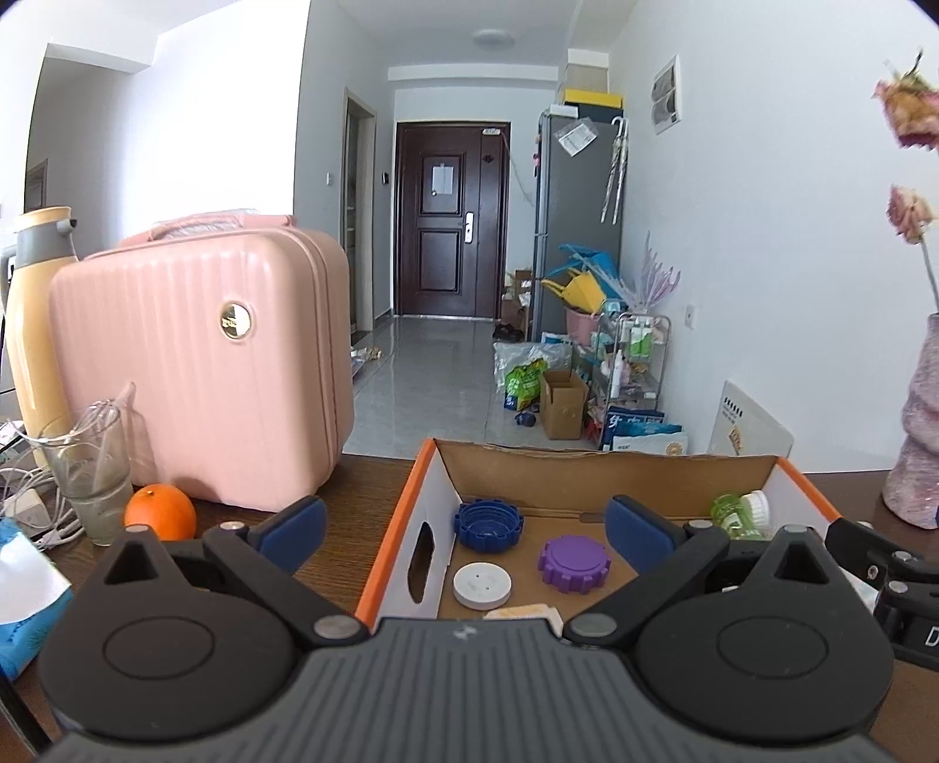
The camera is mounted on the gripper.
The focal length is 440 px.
> If this photo were mirrored left-to-right, would the white disc then appear to the right of the green bottle at pixel column 734, row 514?
yes
> If a plate must go to the left of both the green bottle at pixel column 734, row 514 and the blue lid at pixel column 487, row 524 in the image, which one must it go beside, the blue lid at pixel column 487, row 524 or the green bottle at pixel column 734, row 514?
the blue lid
> The pink suitcase at pixel column 200, row 364 sits toward which compass direction, east or west, if this photo was taken with the camera level and looking south?
east
